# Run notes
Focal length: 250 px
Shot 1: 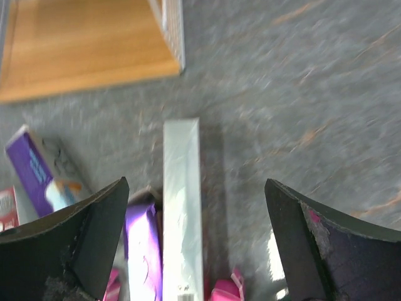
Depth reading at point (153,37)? 34.5cm
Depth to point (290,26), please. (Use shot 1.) 32.9cm
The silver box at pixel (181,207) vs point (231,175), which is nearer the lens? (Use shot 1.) The silver box at pixel (181,207)
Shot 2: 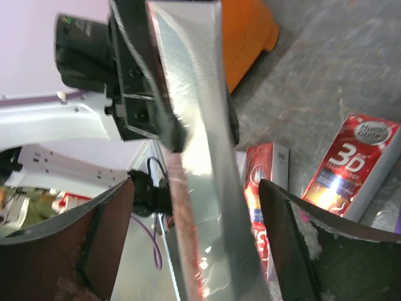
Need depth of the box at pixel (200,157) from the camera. 11.4cm
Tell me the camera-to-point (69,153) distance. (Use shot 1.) 34.7cm
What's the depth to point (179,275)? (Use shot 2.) 51.8cm
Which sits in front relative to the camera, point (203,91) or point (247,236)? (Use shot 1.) Point (247,236)
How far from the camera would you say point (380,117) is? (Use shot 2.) 30.3cm
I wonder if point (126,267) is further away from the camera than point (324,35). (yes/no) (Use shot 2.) Yes
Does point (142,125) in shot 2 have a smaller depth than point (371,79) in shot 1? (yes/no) Yes
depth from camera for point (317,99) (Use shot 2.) 37.6cm
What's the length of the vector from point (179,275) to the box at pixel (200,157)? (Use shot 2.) 48.4cm
